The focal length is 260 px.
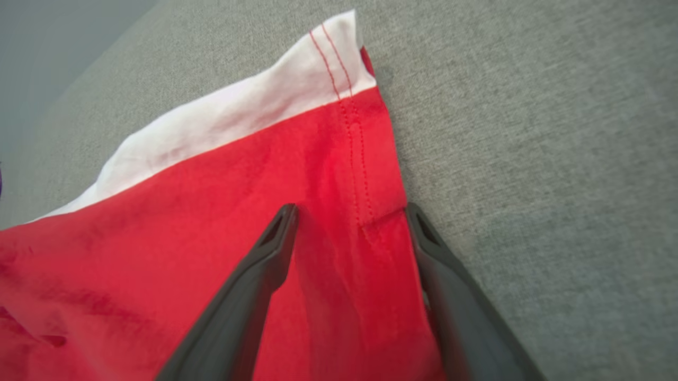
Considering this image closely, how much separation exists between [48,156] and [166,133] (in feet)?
0.625

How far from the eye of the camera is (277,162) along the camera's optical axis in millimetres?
117

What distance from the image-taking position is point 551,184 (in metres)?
0.079

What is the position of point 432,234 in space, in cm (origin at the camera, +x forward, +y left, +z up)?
(8.1, -2.9, -1.4)

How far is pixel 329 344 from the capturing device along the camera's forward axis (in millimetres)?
96

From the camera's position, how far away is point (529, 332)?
7.6cm

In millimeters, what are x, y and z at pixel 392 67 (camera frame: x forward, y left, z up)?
(103, -21, 47)

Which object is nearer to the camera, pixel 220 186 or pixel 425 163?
pixel 425 163

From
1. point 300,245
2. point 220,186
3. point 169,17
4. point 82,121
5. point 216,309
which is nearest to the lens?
point 216,309

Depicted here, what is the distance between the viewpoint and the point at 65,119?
0.220m

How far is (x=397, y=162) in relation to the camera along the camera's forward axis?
95 millimetres

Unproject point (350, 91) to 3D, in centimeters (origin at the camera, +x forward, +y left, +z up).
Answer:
(10.6, -0.5, 3.9)

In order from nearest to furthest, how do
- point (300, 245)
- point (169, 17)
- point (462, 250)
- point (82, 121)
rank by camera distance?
point (462, 250), point (300, 245), point (169, 17), point (82, 121)

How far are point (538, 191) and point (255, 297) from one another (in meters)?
0.090

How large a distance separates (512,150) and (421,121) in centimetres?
3.1

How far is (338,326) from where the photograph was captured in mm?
95

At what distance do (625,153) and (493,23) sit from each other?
0.060 m

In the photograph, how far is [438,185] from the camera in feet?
0.296

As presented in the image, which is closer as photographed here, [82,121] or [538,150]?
[538,150]

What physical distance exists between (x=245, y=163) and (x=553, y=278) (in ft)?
0.409

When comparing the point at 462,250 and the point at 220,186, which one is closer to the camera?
the point at 462,250

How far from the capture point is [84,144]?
193mm
